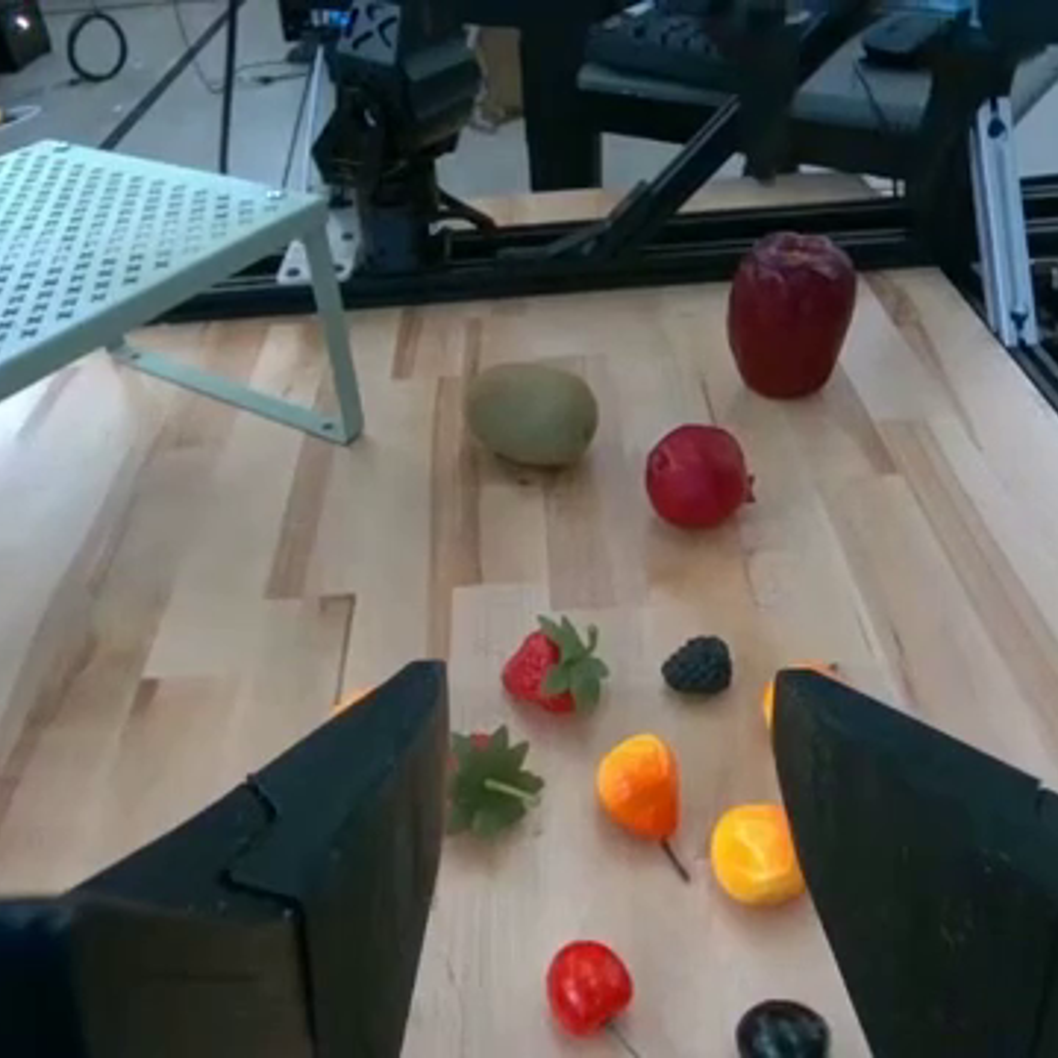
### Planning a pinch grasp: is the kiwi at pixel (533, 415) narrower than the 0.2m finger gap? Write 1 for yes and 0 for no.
1

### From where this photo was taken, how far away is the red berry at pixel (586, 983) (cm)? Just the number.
27.3

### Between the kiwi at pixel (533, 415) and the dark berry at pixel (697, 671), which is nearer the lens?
dark berry

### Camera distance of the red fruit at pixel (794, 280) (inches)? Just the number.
19.0

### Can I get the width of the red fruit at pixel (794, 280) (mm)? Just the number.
64

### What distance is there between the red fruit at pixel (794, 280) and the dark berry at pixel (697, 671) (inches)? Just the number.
8.9

